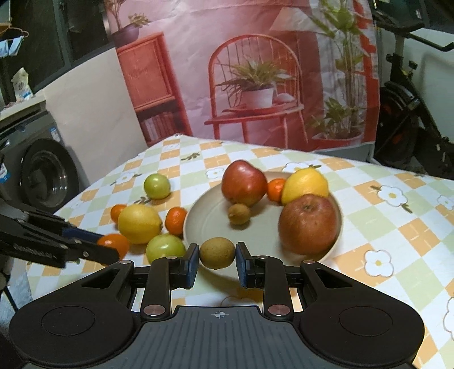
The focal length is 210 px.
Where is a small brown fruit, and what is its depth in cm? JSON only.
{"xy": [238, 213], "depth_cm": 25.9}
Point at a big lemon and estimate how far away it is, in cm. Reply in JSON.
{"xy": [306, 181], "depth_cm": 23.7}
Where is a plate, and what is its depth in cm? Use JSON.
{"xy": [207, 220], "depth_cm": 29.2}
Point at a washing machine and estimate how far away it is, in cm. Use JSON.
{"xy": [38, 171], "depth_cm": 94.7}
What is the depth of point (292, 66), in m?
0.741
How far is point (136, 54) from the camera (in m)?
0.655
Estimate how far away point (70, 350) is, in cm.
3.2
